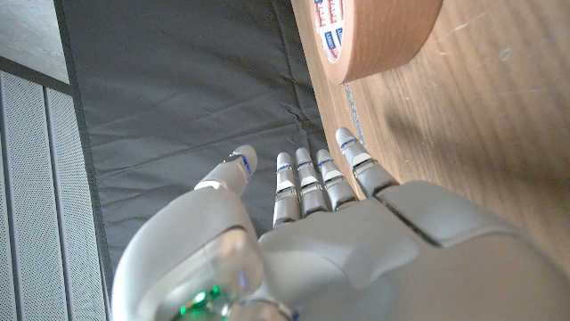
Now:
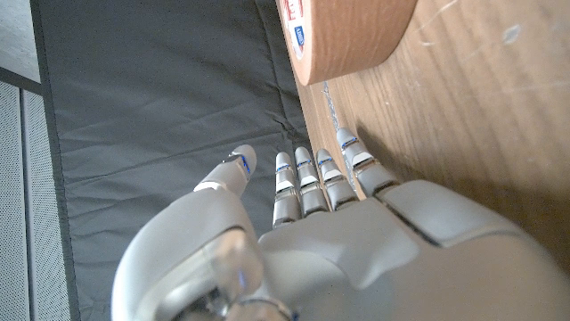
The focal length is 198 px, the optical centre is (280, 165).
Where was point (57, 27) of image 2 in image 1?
[81, 27]
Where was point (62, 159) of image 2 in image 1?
[92, 152]
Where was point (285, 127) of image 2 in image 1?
[300, 118]
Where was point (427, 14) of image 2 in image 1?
[443, 30]
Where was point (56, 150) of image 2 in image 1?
[86, 144]
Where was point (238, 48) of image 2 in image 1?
[253, 42]
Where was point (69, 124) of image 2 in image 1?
[96, 119]
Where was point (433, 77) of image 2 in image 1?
[447, 79]
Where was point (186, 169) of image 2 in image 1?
[206, 160]
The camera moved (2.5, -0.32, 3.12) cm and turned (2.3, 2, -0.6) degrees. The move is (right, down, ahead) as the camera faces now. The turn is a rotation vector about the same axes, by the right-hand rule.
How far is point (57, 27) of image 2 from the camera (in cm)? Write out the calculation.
Same point in image 1: (81, 27)
Lens distortion: small, but non-square pixels can throw off triangulation
Depth by eye: about 69.2 cm
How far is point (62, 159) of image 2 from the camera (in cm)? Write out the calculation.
Same point in image 1: (92, 152)
Lens distortion: small
Without the rotation = (92, 152) rotated by (-2.3, -2, 0.6) degrees = (79, 158)
Disparity in x = 79 - 62 = 17 px
Pixels from centre = 79 - 280 = -201 px
Depth = (focal length * move right - pixels from centre * move ahead) / disparity = (198 * 2.5 - (-201) * 3.12) / 17 = (495 - (-627.12)) / 17 = 1122.12 / 17 = 66.0 cm
